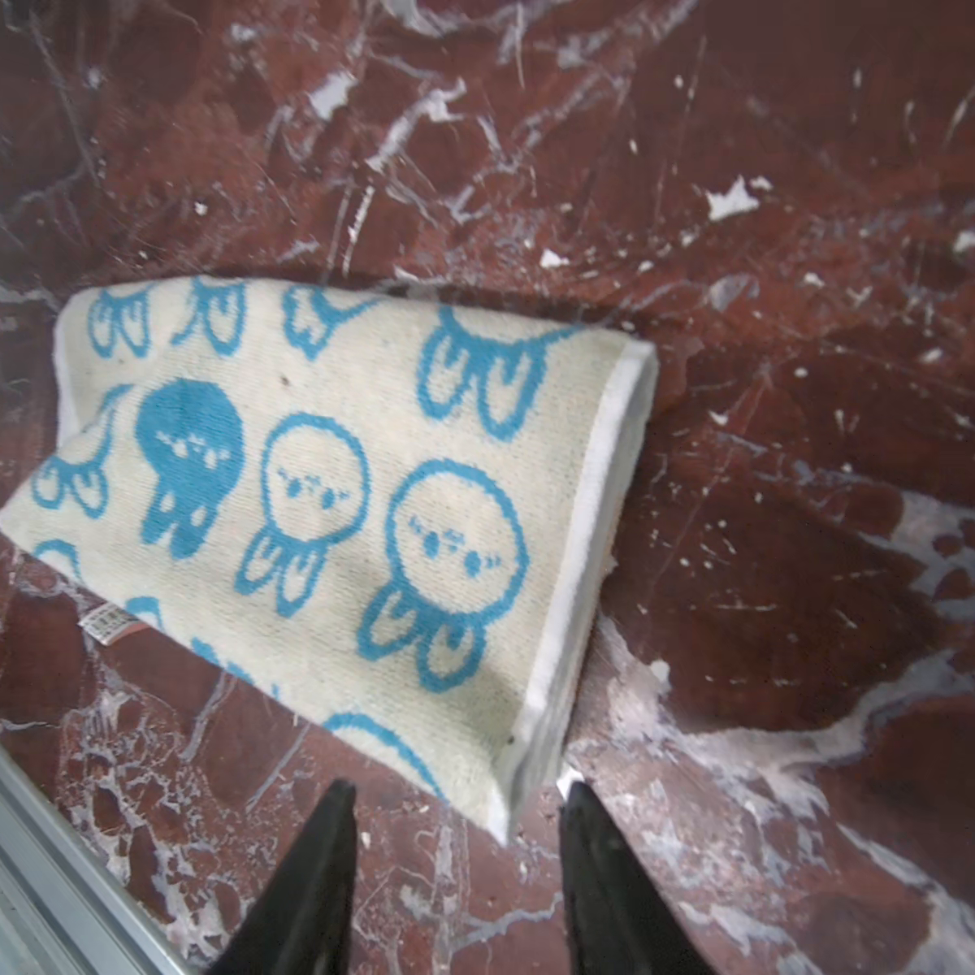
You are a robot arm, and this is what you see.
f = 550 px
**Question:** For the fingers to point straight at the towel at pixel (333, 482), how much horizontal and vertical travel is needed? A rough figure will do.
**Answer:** left: 4 cm, then up: 1 cm

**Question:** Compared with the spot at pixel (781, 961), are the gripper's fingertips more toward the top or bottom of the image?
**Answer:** top

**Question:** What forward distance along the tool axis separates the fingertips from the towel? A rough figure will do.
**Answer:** 11 cm

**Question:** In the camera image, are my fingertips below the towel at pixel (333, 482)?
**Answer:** yes

